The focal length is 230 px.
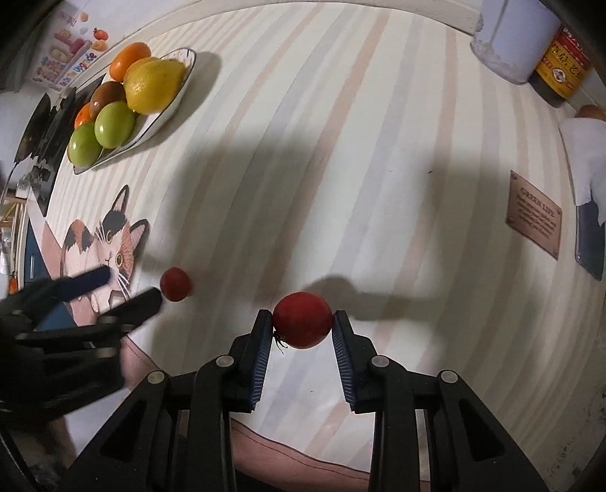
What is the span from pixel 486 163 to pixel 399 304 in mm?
128

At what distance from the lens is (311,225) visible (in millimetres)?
153

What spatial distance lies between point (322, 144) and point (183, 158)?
127 millimetres

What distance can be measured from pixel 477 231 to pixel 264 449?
0.24 metres

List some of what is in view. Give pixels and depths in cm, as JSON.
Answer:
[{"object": "striped tablecloth", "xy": [341, 151], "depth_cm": 15.1}]

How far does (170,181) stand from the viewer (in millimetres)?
184

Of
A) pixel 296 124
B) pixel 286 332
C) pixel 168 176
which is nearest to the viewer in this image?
pixel 286 332

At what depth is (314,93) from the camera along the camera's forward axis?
0.16 meters

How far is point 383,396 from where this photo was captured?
58mm

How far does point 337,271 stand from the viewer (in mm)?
147

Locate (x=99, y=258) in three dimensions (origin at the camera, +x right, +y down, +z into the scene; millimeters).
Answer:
(-249, 1, 209)

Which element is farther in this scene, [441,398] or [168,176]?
[168,176]

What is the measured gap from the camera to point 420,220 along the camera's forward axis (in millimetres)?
137

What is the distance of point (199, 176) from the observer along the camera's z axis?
0.18m

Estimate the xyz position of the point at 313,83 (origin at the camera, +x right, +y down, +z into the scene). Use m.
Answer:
(0.010, -0.148, 0.159)

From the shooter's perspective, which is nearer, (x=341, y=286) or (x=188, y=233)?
(x=341, y=286)

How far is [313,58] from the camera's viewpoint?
0.526 feet

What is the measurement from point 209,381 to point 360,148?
0.16m
